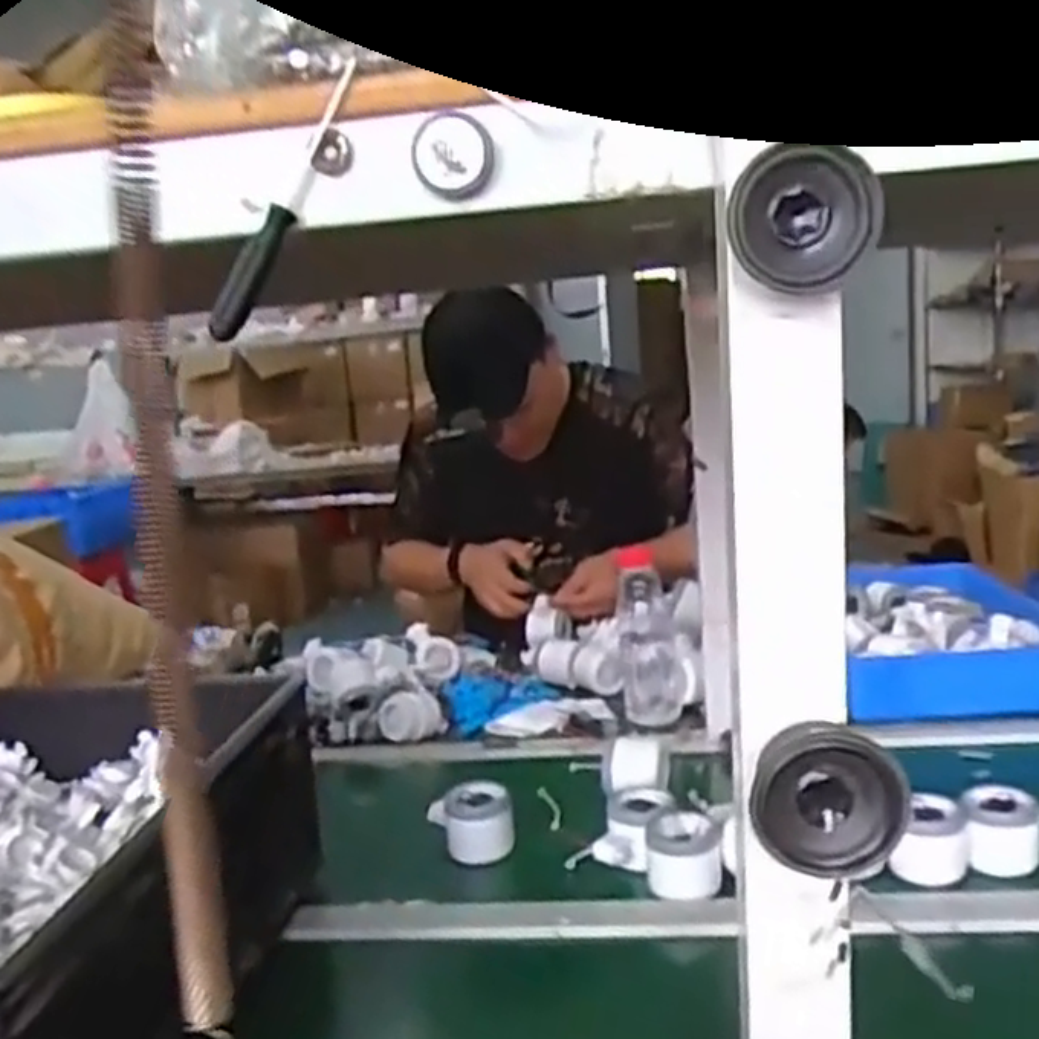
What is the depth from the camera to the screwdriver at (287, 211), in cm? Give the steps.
Opposite edges: (356, 63), (215, 342)
Real size parallel to the image plane: about 12.5 cm
Size in the image = sqrt((356 - 215)^2 + (342 - 63)^2) = 313 px
Focal length: about 1090 px
Distance from the camera = focal length * real size / size in the image = 1090 * 12.5 / 313 = 43.5 cm
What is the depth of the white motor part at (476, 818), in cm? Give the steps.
Opposite edges: (427, 818), (514, 818)
Real size parallel to the image plane: about 7.7 cm
Size in the image = 514 - 427 = 87 px
Distance from the camera = focal length * real size / size in the image = 1090 * 7.7 / 87 = 96.5 cm
